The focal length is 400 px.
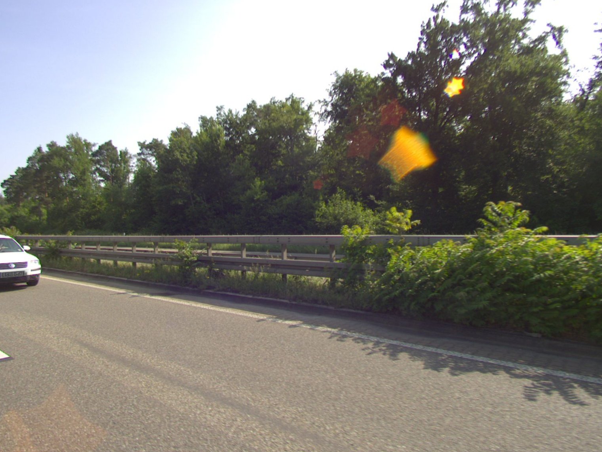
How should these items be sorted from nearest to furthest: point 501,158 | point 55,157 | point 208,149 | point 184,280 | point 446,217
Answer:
point 184,280
point 501,158
point 446,217
point 208,149
point 55,157

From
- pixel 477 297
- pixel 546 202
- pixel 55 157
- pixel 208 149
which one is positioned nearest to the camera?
pixel 477 297

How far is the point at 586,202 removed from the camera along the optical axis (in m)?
28.3

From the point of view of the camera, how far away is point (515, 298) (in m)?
5.44

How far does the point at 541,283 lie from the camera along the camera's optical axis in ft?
17.2

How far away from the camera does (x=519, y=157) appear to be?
31.1 m

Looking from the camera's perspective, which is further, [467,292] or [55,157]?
[55,157]

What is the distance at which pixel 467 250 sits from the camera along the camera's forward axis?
21.6 ft

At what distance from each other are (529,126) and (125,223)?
58.3 meters

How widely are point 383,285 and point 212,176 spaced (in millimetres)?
50339

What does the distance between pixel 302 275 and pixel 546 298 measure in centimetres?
438

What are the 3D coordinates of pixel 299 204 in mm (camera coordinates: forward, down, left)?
(40986, -2147, 306)

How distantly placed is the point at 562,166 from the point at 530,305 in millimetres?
27999

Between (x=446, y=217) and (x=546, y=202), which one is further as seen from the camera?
(x=446, y=217)

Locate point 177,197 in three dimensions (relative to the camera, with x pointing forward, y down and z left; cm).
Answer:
(4775, -337, 1534)

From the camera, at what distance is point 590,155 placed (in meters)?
25.5

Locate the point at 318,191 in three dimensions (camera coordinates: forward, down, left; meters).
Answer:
(41.18, -3.50, -1.69)

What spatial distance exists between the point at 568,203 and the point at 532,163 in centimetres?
353

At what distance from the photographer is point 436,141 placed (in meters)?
27.4

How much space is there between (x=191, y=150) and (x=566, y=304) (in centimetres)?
4882

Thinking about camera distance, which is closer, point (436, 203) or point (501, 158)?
point (501, 158)

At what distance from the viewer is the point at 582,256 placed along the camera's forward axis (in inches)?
212

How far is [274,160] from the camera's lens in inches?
2241
